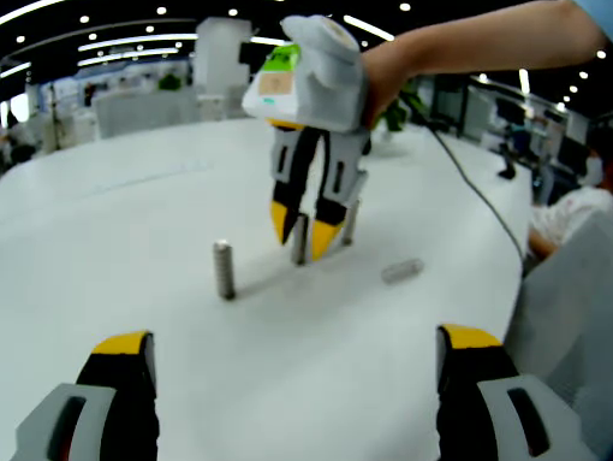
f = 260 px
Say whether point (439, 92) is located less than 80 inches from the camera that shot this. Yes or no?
no

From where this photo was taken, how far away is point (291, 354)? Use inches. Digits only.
7.0

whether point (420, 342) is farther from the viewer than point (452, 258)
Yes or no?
no

